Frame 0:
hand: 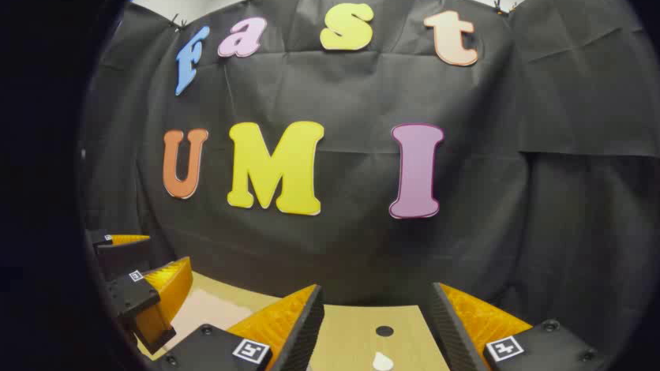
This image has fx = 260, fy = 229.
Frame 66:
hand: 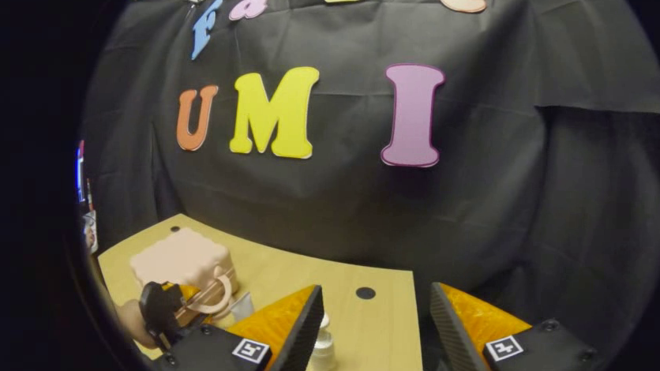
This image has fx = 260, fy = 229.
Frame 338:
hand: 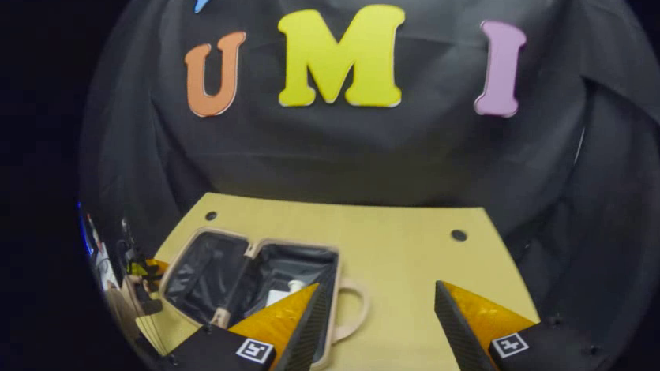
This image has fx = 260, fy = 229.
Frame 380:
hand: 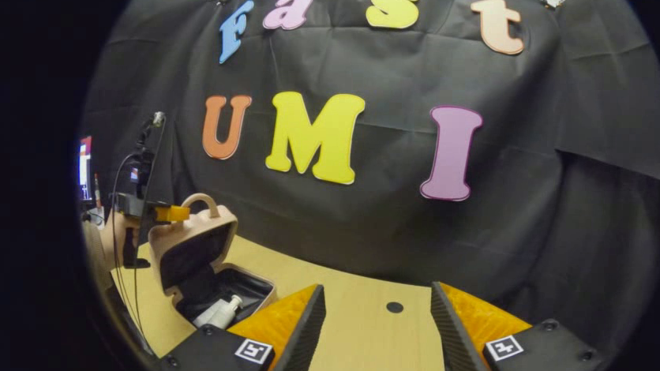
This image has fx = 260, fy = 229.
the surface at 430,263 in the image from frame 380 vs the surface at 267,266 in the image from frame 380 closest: the surface at 430,263 in the image from frame 380
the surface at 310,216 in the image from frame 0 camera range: 78.0 centimetres
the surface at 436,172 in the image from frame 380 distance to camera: 69.4 centimetres
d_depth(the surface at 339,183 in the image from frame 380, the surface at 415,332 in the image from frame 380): 24.4 centimetres
